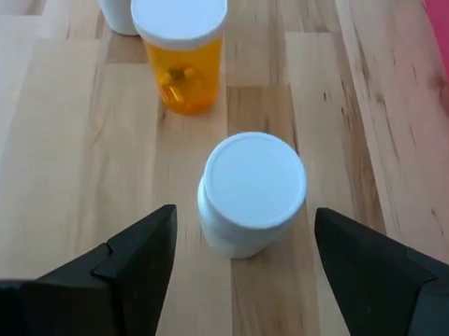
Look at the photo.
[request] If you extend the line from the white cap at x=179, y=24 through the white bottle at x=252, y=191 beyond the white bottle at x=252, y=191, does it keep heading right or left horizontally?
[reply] right
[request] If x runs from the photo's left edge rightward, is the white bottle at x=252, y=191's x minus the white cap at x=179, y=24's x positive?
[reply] yes
